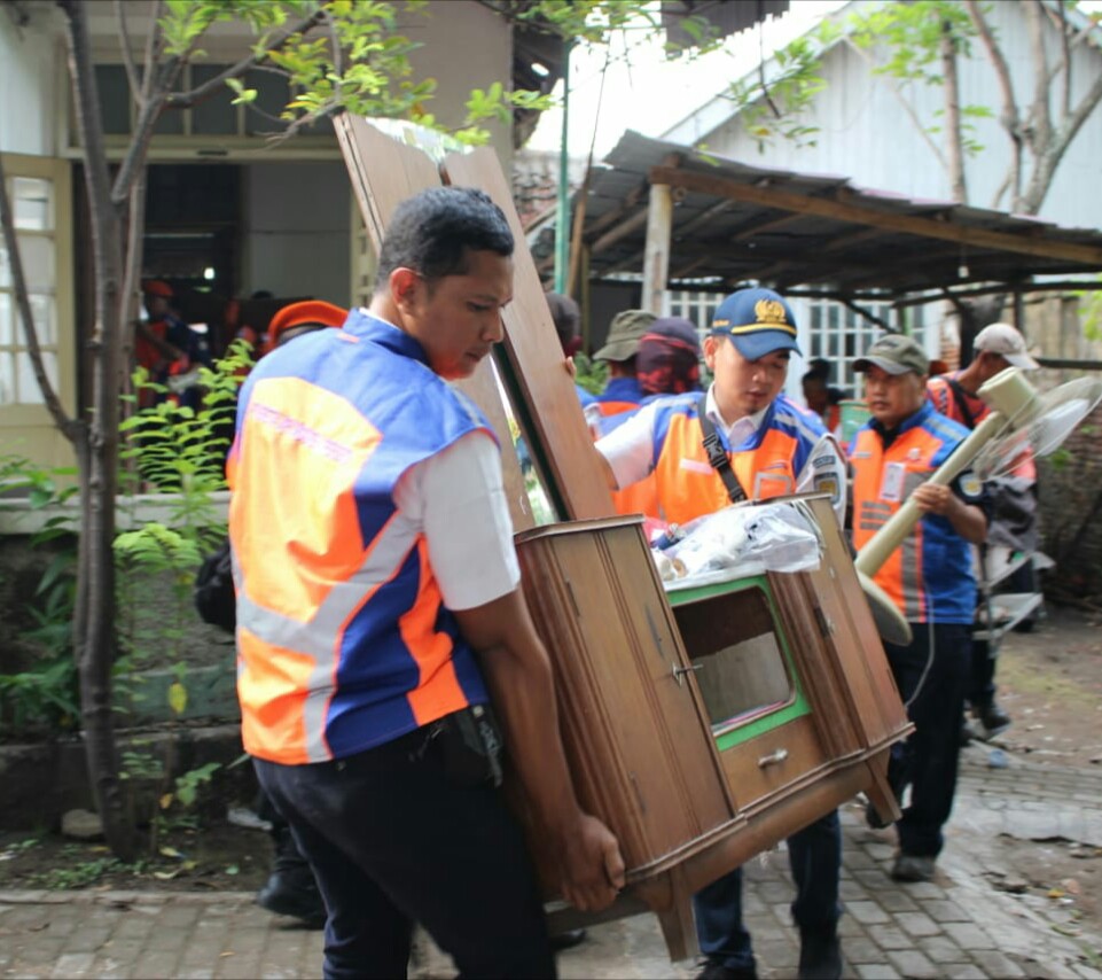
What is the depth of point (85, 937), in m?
3.88
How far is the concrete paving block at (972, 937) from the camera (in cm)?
419.9
